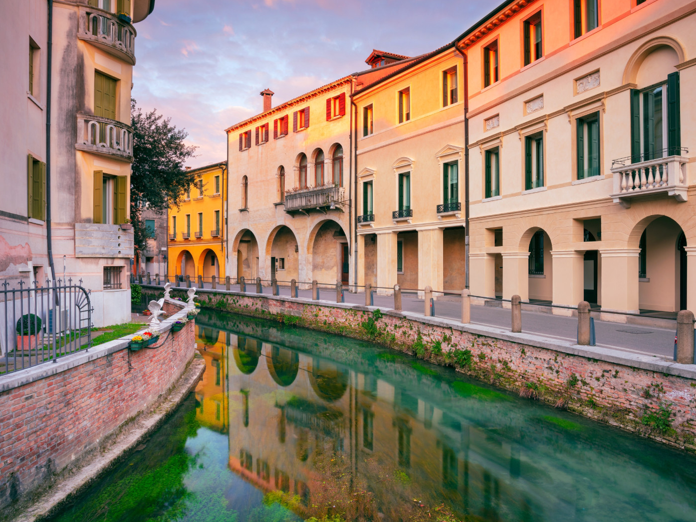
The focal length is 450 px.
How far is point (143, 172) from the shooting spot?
20.5 m

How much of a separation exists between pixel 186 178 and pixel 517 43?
52.5 ft

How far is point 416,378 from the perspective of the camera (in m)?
12.3

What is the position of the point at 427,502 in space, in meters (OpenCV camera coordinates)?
(1.10, 3.29, 6.10)

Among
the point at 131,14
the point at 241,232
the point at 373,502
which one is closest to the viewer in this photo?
the point at 373,502

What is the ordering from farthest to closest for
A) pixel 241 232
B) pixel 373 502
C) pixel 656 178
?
pixel 241 232 > pixel 656 178 > pixel 373 502

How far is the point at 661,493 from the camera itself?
5.88 m

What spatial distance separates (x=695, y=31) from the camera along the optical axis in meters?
10.0

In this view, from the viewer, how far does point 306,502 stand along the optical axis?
20.6ft

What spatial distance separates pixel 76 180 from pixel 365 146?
1477cm

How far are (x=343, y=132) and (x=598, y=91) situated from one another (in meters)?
15.2

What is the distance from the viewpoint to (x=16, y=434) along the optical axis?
17.0 feet

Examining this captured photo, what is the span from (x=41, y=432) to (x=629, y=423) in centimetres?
862

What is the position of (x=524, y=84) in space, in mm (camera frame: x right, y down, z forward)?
(6120, -6079, 15245)

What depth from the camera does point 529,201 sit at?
49.6 ft

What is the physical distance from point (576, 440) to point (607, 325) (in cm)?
499

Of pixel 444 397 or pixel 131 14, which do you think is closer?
pixel 444 397

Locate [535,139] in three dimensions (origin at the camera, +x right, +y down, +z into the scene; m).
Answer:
(6.54, -4.22, 15.34)

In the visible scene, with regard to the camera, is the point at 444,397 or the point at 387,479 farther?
the point at 444,397

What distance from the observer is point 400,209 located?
21.8 m

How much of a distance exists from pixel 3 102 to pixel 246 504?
27.1ft

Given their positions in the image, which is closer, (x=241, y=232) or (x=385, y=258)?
(x=385, y=258)

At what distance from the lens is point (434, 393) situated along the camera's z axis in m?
11.0
